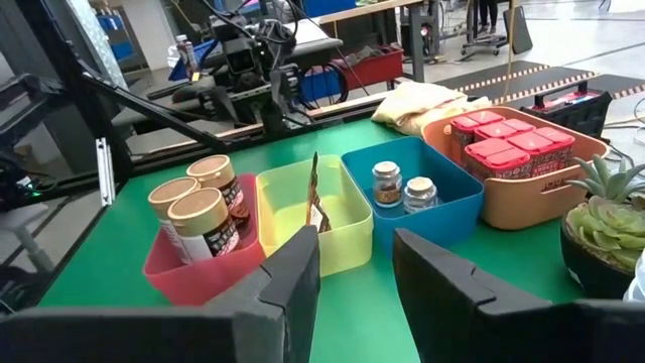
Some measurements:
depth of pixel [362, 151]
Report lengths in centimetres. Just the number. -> 49.9
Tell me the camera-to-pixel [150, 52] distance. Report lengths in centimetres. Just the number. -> 465.1
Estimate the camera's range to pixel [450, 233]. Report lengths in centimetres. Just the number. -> 36.6
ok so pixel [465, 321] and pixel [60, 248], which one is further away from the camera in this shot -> pixel [60, 248]
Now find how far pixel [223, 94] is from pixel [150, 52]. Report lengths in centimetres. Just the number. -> 503.6
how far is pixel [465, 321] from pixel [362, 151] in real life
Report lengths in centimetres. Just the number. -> 44.5
